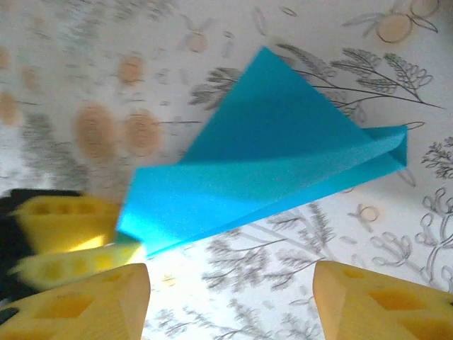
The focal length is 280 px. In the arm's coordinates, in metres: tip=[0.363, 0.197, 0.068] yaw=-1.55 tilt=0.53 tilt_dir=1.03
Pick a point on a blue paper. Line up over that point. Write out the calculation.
Blue paper: pixel (277, 149)
Where the gripper would land: (278, 222)
Offset right in the image ≈ 0.001 m
Offset up in the image ≈ 0.038 m
Image right, in the arm's axes = (cos(yaw), sin(yaw)) = (cos(-1.55), sin(-1.55)) = (0.021, -1.000)
Image up, in the arm's axes = (-sin(yaw), cos(yaw)) = (1.000, 0.021)
Move = offset right * image right + offset up * image up = 0.001 * (0.021, -1.000) + 0.038 * (1.000, 0.021) = (0.038, 0.000) m
Target = tip + move = (0.363, 0.197) + (0.038, 0.000) = (0.401, 0.197) m
Length of the move = sqrt(0.038^2 + 0.000^2) = 0.038 m
Lined up before the move (within 0.02 m)? 0.038 >= 0.02, so no
